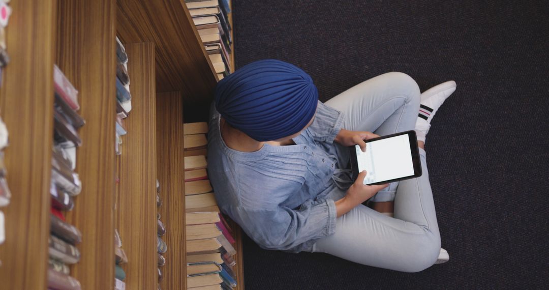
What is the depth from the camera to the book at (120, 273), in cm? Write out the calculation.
Edge pixels: (120, 265), (120, 280)
True span across the view: about 2.7 cm
Span in the image = 280 - 265 = 15 px
Focal length: about 440 px
Distance = focal length * true span / span in the image = 440 * 2.7 / 15 = 79.2 cm
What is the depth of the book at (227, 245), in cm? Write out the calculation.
Edge pixels: (218, 236), (234, 254)
True span across the view: about 7.7 cm
Span in the image = sqrt((234 - 218)^2 + (254 - 236)^2) = 24 px
Distance = focal length * true span / span in the image = 440 * 7.7 / 24 = 141.2 cm
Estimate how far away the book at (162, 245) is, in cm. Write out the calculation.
Edge pixels: (160, 237), (160, 253)
True span across the view: about 3.9 cm
Span in the image = 253 - 237 = 16 px
Distance = focal length * true span / span in the image = 440 * 3.9 / 16 = 107.2 cm
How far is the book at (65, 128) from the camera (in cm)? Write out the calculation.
Edge pixels: (53, 114), (80, 144)
True span across the view: about 6.0 cm
Span in the image = sqrt((80 - 53)^2 + (144 - 114)^2) = 40 px
Distance = focal length * true span / span in the image = 440 * 6.0 / 40 = 66.0 cm
